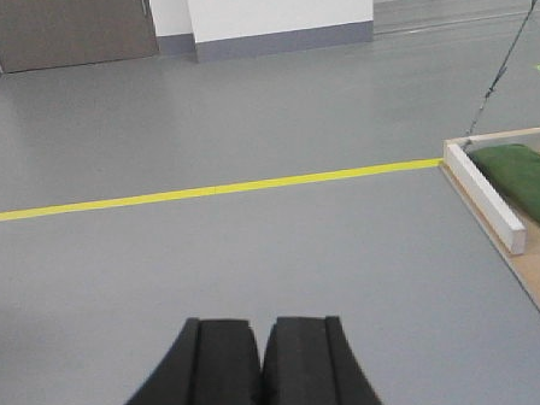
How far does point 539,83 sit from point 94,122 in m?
1.91

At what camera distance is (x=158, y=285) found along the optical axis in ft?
5.25

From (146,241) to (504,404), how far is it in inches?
42.31

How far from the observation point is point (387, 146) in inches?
84.31

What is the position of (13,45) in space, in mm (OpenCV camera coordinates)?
(-1453, -893, 3399)

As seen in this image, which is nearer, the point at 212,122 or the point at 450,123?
the point at 450,123

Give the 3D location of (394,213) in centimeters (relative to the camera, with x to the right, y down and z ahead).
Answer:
(36.6, 3.4, 175.7)

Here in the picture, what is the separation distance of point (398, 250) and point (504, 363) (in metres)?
0.44

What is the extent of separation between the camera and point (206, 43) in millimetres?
3205

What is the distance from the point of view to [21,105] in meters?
2.98

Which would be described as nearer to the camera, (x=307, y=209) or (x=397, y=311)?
(x=397, y=311)

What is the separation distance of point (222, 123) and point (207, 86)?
49.7 centimetres

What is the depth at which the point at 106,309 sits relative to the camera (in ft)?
5.04

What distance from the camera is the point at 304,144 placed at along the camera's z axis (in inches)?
88.27

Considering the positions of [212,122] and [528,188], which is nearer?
[528,188]

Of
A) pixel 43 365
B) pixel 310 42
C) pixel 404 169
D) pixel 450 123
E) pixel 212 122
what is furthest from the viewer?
pixel 310 42

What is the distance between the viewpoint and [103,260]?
1729 millimetres

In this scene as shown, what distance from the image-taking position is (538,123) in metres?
2.19

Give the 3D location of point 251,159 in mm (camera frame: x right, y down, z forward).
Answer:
(-69, -157, 2183)

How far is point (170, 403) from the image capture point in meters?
0.11

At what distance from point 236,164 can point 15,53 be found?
1.98 m

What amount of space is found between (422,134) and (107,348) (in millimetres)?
1356

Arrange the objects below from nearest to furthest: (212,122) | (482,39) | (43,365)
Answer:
(43,365), (212,122), (482,39)
